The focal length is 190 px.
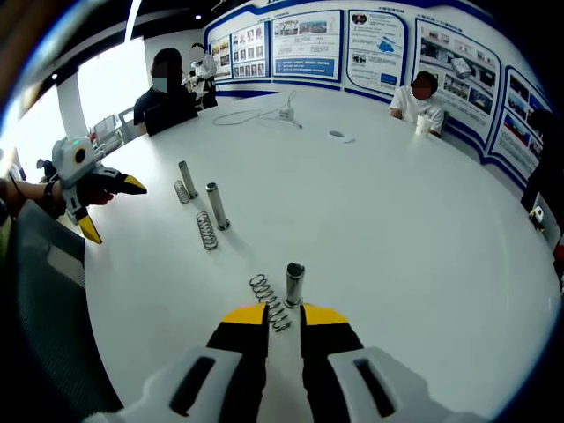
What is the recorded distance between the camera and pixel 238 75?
8.979 feet

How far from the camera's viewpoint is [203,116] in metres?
0.62

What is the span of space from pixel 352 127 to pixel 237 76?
3.55 m

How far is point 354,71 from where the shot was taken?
151.0 cm

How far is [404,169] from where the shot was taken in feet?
1.04

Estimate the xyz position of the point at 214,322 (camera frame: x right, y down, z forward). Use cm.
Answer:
(-6.0, 9.0, 13.2)

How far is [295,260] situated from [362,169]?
22.1cm

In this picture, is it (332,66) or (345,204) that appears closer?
(345,204)

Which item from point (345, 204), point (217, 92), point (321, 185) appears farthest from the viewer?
point (217, 92)

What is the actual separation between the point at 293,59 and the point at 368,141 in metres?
2.48

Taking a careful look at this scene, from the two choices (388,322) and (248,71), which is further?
(248,71)

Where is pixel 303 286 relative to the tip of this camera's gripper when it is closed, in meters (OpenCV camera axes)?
(0.012, 0.001, 0.033)

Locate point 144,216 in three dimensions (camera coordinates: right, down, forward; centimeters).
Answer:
(-21.1, -0.2, 22.1)

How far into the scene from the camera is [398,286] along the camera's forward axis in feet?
0.50

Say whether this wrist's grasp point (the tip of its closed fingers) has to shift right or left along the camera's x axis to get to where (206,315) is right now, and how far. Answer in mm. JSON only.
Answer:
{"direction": "left", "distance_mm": 73}

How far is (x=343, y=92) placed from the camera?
5.877 ft

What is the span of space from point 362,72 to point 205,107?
77.18 inches

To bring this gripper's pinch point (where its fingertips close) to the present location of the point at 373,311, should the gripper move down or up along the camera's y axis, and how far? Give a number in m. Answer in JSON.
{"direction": "down", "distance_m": 0.023}

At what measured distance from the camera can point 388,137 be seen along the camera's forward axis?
17.81 inches

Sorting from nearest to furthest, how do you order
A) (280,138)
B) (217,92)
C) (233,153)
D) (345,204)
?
1. (345,204)
2. (233,153)
3. (280,138)
4. (217,92)

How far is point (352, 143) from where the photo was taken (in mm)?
391

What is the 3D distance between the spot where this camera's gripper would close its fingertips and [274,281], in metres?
0.04

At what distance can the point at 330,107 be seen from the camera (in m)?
0.69

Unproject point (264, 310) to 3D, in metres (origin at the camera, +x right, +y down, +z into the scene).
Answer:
(-0.012, 0.056, 0.101)

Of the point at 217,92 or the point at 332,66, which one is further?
the point at 217,92

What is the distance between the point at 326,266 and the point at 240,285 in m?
0.08

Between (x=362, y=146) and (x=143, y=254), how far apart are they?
1.501 ft
